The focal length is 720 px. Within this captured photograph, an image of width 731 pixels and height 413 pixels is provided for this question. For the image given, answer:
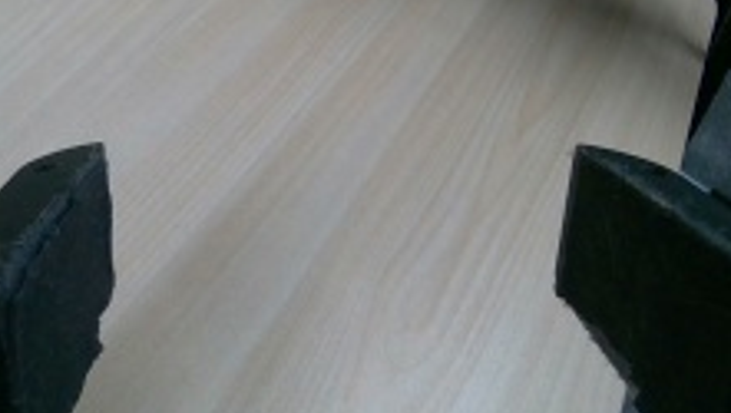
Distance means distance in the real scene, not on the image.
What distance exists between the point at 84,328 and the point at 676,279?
6.8cm

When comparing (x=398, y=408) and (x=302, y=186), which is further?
(x=302, y=186)

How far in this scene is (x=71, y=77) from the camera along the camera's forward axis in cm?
20.9

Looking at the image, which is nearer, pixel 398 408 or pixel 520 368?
pixel 398 408

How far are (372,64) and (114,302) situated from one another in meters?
0.134

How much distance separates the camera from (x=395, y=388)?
0.682 ft

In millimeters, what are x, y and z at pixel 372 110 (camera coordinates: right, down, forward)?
(2, -34, 256)

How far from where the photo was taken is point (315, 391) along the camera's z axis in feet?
0.646

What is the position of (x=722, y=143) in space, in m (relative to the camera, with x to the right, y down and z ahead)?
(0.688, -0.126, 1.484)

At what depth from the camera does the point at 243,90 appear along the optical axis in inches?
9.28

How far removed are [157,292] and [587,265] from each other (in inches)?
4.91

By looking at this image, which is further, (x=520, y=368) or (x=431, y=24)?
(x=431, y=24)

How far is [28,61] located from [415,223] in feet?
0.434

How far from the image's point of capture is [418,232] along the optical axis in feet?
0.781

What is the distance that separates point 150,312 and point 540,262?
0.134 m

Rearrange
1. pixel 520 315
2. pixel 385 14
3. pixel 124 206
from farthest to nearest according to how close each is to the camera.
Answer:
pixel 385 14 → pixel 520 315 → pixel 124 206

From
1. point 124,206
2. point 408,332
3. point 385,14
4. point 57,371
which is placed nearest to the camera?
point 57,371

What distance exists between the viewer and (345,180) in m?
0.236

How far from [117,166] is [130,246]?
0.025 metres

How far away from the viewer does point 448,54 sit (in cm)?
28.9

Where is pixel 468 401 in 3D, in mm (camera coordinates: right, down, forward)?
(28, 56, 216)

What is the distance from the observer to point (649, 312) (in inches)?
3.45

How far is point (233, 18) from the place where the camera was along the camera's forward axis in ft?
0.817
